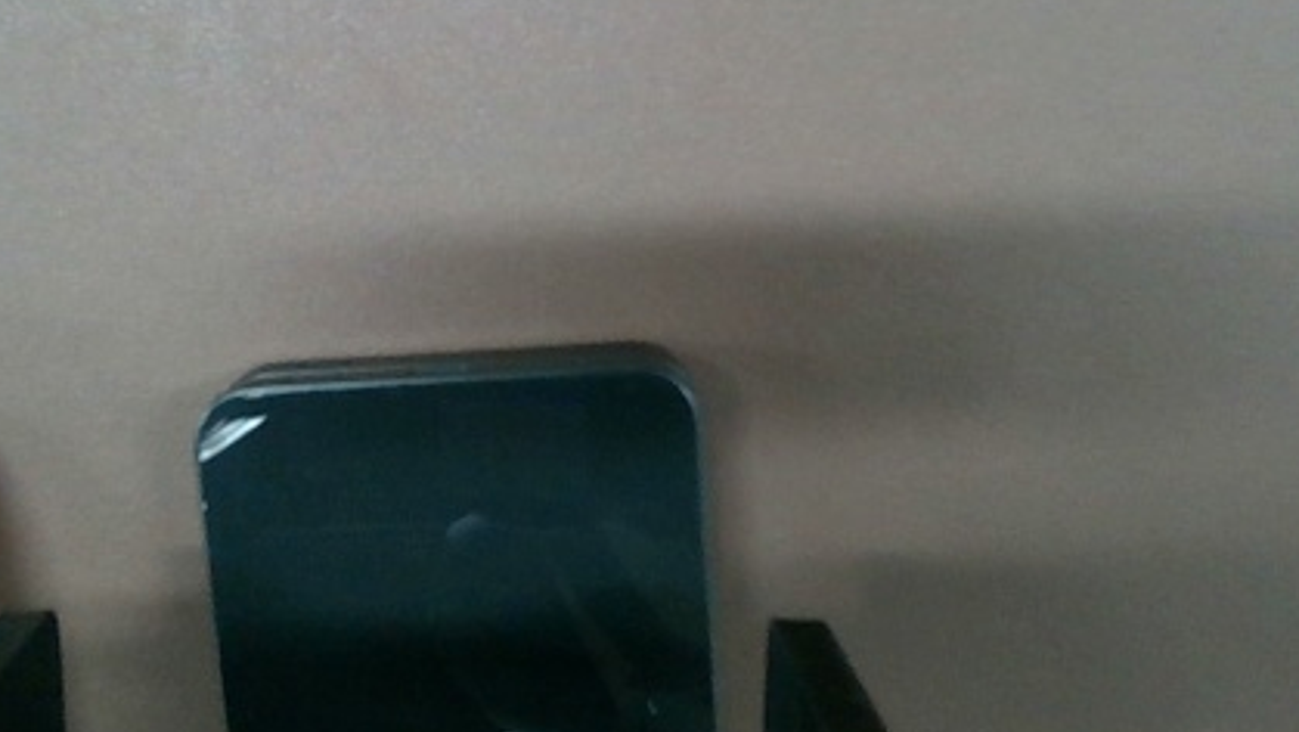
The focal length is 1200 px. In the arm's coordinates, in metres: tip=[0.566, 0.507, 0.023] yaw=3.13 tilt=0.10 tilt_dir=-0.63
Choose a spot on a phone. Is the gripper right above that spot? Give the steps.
Phone: pixel (460, 628)
Where the gripper would land: (432, 627)
Offset right in the image ≈ 0.004 m
Offset up in the image ≈ 0.000 m
Image right, in the arm's axes = (cos(yaw), sin(yaw)) = (cos(3.13), sin(3.13)) = (-1.000, 0.012)
Image up, in the arm's axes = (-sin(yaw), cos(yaw)) = (-0.012, -1.000)
Move = offset right · image right + offset up · image up = 0.004 · (-1.000, 0.012) + 0.000 · (-0.012, -1.000) = (-0.004, 0.000) m
Goal = tip + move = (0.566, 0.507) + (-0.004, 0.000) = (0.562, 0.507) m
Length of the move = √((-0.004)² + 0.000²) = 0.004 m
Lined up (within 0.02 m)? 0.004 < 0.02, so yes
